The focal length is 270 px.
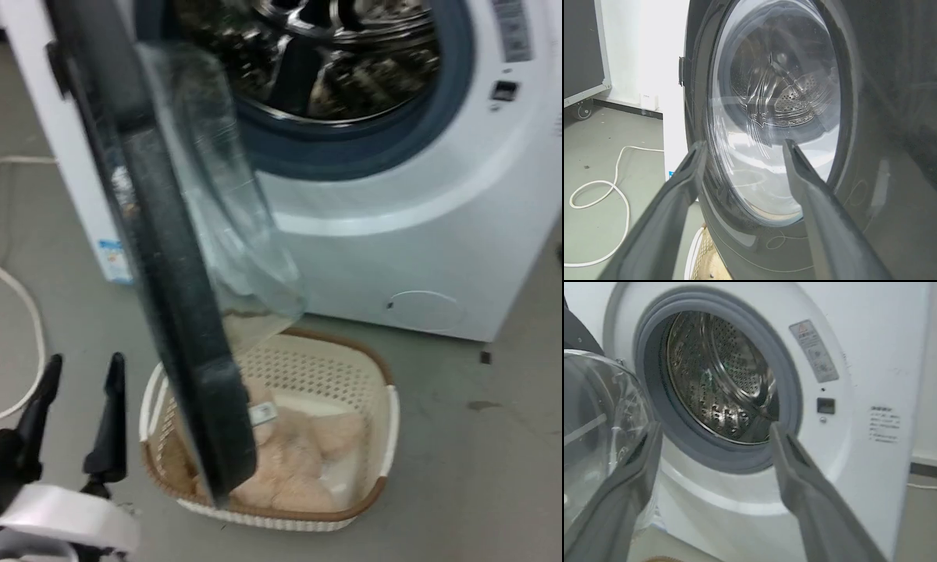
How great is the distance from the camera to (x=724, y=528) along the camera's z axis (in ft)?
1.956

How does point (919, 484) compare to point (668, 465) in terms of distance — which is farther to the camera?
point (919, 484)

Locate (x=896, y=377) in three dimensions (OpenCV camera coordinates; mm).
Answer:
(144, -44, 291)

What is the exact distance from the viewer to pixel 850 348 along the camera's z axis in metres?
0.298

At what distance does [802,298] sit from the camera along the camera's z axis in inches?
12.07

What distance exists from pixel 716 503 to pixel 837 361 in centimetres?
37.9

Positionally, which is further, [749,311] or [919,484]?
[919,484]

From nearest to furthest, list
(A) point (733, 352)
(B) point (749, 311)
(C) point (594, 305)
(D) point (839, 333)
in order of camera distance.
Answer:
(D) point (839, 333)
(B) point (749, 311)
(C) point (594, 305)
(A) point (733, 352)

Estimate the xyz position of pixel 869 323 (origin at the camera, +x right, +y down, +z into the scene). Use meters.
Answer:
(0.114, -0.096, 0.278)

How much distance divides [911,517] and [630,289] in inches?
33.64

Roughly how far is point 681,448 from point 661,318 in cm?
26.8

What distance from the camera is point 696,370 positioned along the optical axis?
0.644 metres

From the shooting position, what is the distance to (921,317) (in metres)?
0.257

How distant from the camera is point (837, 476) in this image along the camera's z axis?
38.5 centimetres

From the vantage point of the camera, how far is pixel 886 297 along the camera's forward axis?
0.261m

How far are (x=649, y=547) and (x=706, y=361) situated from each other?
54.3 centimetres

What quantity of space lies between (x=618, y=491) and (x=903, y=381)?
0.291m

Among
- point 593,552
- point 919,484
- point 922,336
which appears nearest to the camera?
point 593,552

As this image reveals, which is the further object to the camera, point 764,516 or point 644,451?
point 764,516

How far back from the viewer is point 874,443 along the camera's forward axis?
1.103 feet

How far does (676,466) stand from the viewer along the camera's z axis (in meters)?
0.606

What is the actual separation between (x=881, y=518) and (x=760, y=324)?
11.71 inches

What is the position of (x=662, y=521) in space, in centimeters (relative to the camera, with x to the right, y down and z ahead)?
(-25.0, 28.3, 75.3)
